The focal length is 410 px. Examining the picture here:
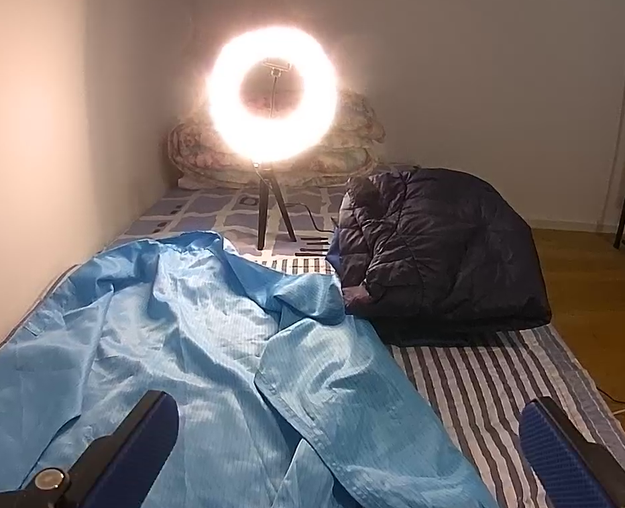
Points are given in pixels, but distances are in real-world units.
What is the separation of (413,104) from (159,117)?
1.072 m

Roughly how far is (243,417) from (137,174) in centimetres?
91.7

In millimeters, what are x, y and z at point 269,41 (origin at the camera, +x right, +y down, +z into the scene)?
(-90, -419, 739)

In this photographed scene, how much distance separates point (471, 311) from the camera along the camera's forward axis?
56.0 cm

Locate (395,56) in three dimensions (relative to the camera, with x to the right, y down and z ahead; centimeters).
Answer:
(34.3, -85.3, 161.1)

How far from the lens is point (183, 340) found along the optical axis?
60.2 cm

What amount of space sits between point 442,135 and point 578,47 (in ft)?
2.836

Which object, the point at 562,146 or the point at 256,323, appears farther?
the point at 562,146

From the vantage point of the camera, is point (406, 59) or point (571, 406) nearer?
point (571, 406)

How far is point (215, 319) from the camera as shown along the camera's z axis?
67.9 centimetres

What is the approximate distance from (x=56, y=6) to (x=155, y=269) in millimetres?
603

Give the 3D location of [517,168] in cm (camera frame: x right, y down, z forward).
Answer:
(100.6, -43.2, 184.4)

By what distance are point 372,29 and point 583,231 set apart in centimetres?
162.1

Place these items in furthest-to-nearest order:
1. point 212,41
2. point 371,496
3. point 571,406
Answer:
point 212,41, point 571,406, point 371,496

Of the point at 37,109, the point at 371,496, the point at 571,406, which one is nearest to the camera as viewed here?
the point at 371,496

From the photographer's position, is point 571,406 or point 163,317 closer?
point 571,406

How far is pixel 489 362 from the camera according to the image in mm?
561

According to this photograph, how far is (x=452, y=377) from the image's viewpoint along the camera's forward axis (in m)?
0.535

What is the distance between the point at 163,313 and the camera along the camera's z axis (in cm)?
68.7

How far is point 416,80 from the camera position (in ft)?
5.452

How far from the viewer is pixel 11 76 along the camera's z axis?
0.537m

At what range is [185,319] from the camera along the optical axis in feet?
2.164

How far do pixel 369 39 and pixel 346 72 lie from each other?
17.4cm
